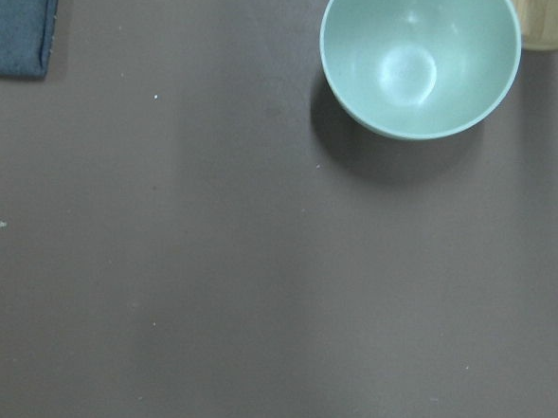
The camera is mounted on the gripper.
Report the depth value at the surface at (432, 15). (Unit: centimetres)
About 33.5 cm.
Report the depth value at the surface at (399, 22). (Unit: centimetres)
About 34.2 cm.
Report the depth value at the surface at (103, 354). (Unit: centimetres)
About 34.6 cm.
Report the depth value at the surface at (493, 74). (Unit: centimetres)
About 30.3 cm.
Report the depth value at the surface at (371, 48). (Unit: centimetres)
About 34.3 cm.
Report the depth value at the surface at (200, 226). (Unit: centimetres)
About 35.0 cm.
